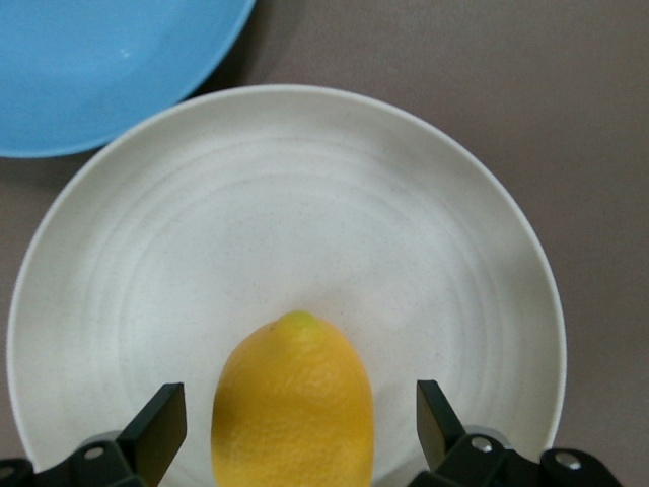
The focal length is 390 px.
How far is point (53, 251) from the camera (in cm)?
15.0
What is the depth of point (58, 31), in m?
0.171
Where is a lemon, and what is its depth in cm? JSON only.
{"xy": [294, 420], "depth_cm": 13.2}
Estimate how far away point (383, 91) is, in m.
0.176
